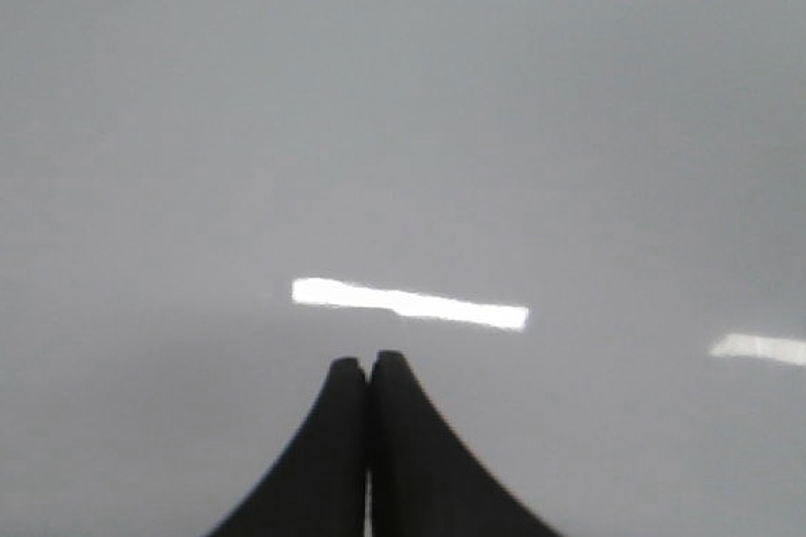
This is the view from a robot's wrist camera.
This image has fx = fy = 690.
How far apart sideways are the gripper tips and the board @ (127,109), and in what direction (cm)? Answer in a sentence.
Measured sideways from the fingers, the position of the board @ (127,109) is 7.1 centimetres left.
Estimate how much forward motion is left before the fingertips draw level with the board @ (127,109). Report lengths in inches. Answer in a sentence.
The gripper's remaining advance to be level with the board @ (127,109) is 4.2 inches.
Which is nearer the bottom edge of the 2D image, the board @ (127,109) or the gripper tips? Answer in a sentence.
The gripper tips are closer to the bottom edge than the board @ (127,109).
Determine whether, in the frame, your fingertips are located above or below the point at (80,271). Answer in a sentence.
In the frame, the fingertips are below the point at (80,271).
